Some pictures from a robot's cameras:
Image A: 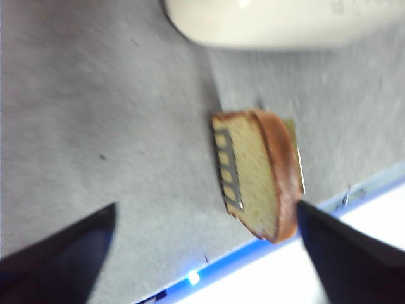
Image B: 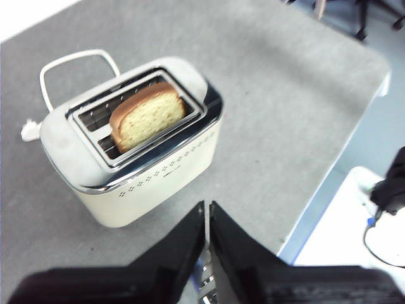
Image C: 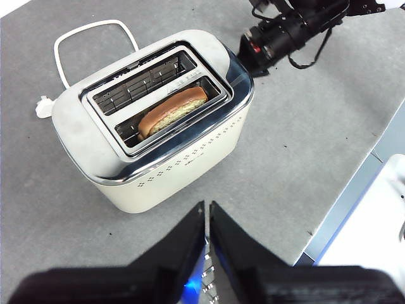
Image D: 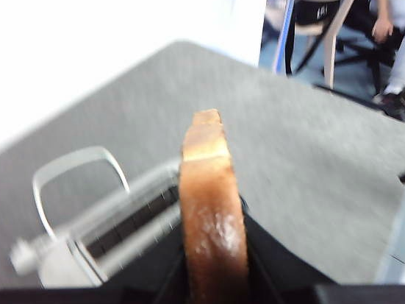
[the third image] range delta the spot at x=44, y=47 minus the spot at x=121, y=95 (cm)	21
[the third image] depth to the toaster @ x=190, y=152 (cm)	37
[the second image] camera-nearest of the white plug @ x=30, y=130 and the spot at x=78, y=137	spot at x=78, y=137
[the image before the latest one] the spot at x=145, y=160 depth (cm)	33
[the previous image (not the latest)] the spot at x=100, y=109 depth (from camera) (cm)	35
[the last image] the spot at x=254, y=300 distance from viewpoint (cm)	10
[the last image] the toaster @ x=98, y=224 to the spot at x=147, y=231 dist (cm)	6
